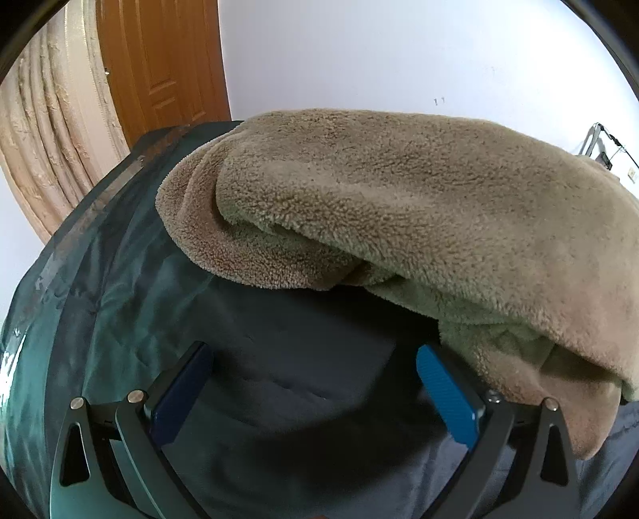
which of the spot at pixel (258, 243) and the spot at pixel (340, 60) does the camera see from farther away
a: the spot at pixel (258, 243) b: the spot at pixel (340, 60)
b
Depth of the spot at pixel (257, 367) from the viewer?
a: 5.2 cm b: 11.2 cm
b
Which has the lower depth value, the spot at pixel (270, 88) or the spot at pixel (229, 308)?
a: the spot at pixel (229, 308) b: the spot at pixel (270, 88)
a
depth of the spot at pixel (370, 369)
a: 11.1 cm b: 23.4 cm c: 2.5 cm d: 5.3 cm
a
